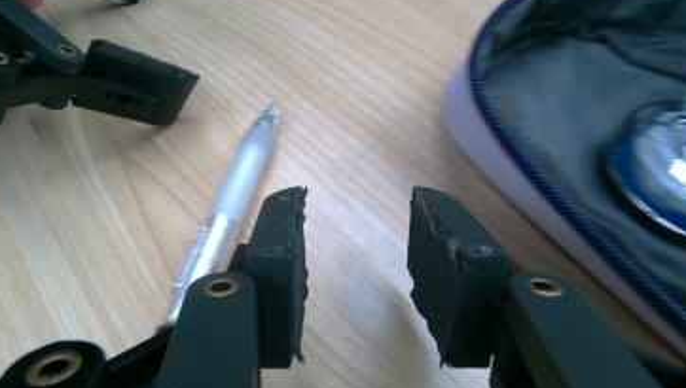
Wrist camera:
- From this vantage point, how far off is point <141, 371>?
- 6.0 cm
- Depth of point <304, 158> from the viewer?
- 15.5 cm
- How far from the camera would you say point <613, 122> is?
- 14.8 cm
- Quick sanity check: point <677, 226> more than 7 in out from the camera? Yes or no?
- No
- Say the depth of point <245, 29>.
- 19.9 cm
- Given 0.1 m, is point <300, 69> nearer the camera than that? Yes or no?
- No
